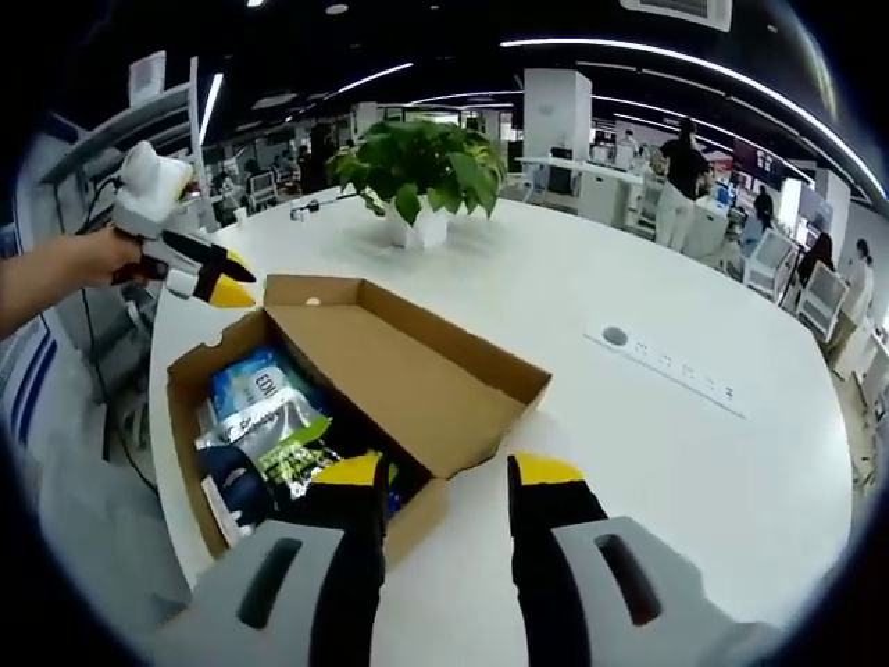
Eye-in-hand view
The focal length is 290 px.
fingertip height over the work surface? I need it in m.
0.125 metres
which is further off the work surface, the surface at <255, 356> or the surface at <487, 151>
the surface at <487, 151>
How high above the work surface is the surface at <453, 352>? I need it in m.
0.026 metres
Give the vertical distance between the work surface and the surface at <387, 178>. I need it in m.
0.170 metres
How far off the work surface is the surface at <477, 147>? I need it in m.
0.222 metres
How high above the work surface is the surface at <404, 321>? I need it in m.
0.031 metres
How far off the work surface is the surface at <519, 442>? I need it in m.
0.000 metres
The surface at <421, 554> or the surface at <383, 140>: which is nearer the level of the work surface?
the surface at <421, 554>
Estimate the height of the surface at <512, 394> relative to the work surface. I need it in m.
0.018 metres
